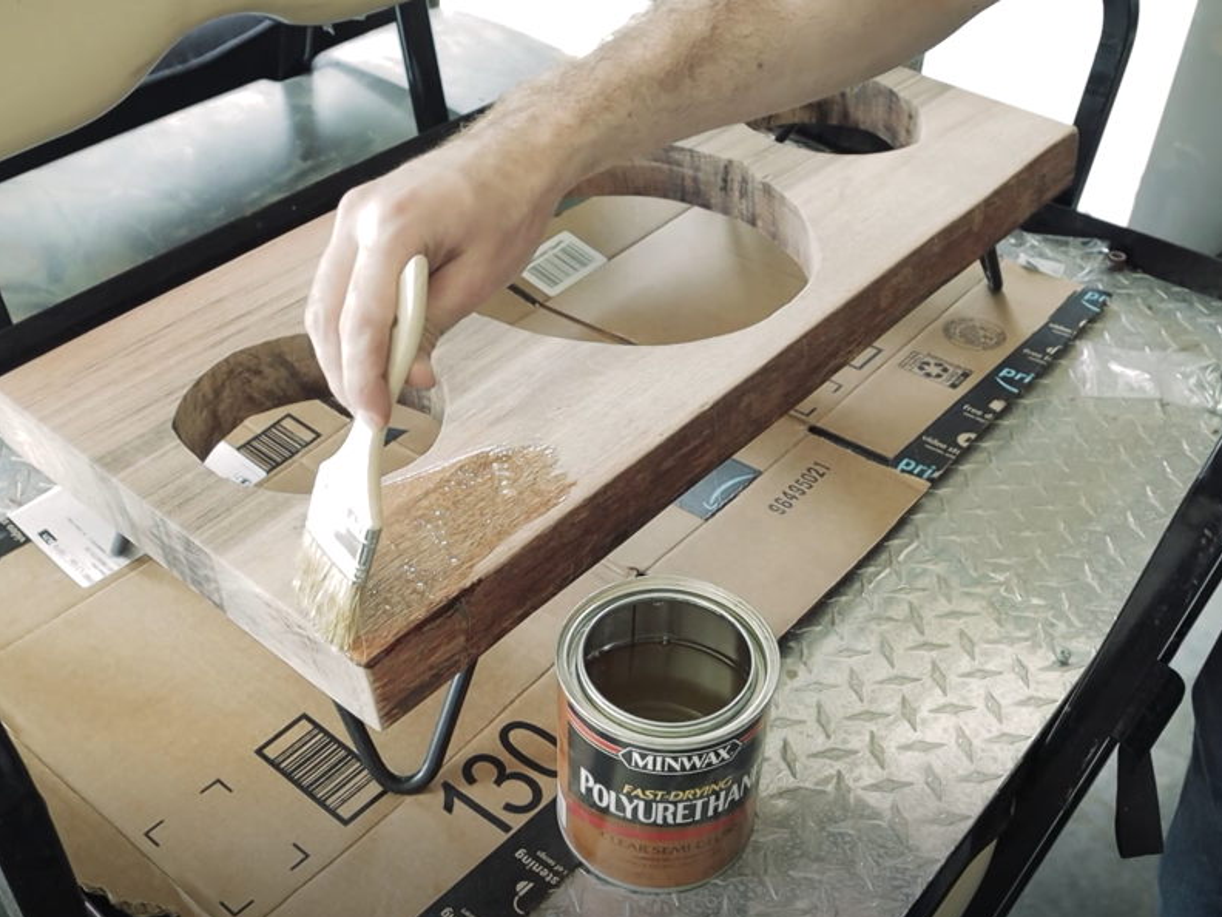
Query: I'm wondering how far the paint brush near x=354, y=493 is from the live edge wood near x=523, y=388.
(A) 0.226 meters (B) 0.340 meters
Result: (A)
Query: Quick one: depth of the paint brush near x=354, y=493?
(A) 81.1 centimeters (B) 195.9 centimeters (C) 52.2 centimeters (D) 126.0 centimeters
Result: (A)
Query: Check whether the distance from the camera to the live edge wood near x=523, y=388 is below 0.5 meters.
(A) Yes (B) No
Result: (B)
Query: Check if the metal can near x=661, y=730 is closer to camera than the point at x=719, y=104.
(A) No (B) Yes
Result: (B)
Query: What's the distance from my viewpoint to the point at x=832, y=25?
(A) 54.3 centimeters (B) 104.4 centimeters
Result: (B)
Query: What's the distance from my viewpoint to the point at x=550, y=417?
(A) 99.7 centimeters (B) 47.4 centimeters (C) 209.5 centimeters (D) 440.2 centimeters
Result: (A)
